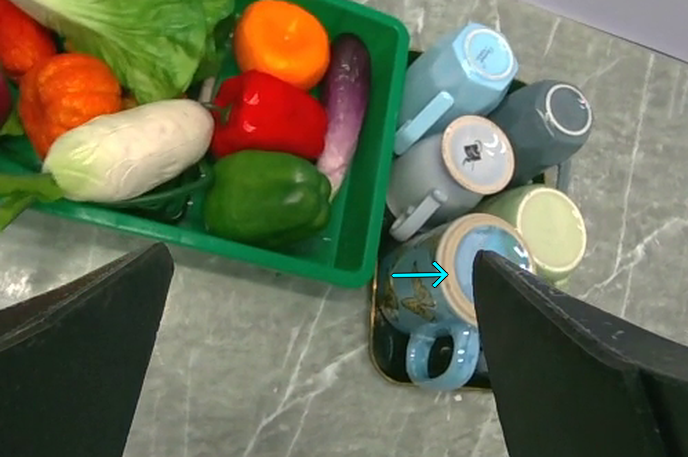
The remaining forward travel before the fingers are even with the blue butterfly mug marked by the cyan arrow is 11.3 centimeters.
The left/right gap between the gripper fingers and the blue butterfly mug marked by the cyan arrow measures 7.7 centimeters right.
